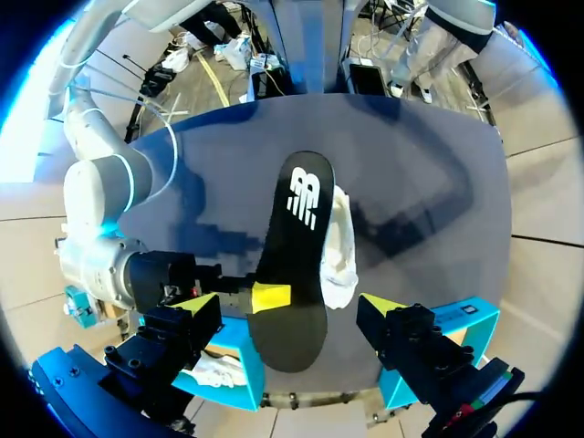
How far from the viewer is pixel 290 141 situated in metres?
0.48

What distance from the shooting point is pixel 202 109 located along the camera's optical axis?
1324mm

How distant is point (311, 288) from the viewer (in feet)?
0.59

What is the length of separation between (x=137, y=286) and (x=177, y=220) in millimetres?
429

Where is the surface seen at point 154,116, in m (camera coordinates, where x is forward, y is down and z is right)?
(1.421, -1.128, -1.426)

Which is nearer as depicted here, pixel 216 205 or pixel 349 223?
pixel 349 223

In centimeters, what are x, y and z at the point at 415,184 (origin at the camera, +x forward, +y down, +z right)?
(43.6, -10.5, 33.9)

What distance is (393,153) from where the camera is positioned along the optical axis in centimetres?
44.1

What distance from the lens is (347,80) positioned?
856 millimetres

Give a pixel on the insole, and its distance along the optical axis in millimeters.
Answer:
[293, 265], 183 millimeters

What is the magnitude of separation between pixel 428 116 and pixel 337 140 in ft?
1.09

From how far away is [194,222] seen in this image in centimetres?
52.2

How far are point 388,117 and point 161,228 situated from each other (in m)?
0.79

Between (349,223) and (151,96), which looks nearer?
(349,223)

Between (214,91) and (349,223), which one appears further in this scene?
(214,91)

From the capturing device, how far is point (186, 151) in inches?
20.44

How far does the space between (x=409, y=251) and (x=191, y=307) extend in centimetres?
51.8

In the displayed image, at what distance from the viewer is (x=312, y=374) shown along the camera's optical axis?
1.610 ft
